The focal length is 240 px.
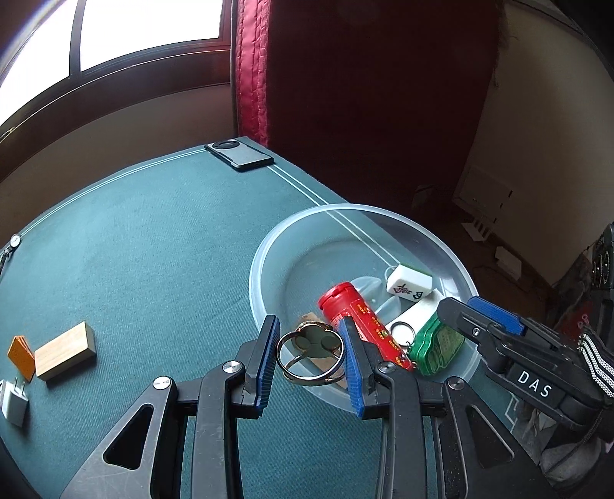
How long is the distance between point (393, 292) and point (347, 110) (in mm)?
500

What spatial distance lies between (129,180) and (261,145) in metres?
0.293

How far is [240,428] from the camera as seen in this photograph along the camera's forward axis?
0.427 feet

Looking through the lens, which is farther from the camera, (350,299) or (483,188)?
(483,188)

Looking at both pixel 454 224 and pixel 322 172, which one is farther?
pixel 454 224

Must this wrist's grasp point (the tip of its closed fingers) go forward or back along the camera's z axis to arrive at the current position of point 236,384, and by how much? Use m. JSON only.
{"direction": "back", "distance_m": 0.059}

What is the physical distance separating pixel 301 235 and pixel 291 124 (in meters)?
0.335

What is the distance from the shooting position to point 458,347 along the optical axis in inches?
6.79

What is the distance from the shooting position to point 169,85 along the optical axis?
15.91 inches

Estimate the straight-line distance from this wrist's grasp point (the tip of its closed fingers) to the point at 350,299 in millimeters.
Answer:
62

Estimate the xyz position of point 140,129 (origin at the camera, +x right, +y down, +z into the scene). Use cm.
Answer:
(-43.5, -34.1, 43.0)

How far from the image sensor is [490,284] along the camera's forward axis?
47.55 inches

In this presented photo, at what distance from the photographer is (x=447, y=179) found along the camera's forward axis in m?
1.323

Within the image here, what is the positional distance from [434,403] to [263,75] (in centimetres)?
52.7

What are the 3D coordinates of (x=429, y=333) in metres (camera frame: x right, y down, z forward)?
(0.097, 0.058, 0.164)

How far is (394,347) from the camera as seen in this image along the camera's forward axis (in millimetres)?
158

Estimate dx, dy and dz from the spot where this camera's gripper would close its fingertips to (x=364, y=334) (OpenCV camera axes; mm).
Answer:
(42, 19, 34)

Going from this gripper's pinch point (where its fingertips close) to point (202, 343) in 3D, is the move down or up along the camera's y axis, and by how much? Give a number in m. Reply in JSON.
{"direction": "down", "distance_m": 0.032}

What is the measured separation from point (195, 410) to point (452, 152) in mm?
1573

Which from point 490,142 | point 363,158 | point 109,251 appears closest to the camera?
point 109,251

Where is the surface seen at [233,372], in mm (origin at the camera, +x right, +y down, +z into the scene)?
(-26, 39, 74)

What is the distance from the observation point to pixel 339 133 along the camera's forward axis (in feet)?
1.777

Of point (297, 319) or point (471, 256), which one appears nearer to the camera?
point (297, 319)

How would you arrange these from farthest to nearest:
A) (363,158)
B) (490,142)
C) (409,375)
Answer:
1. (490,142)
2. (363,158)
3. (409,375)

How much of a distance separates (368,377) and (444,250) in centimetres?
22.4

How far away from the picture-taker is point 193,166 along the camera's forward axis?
368mm

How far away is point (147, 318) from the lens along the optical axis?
6.80 inches
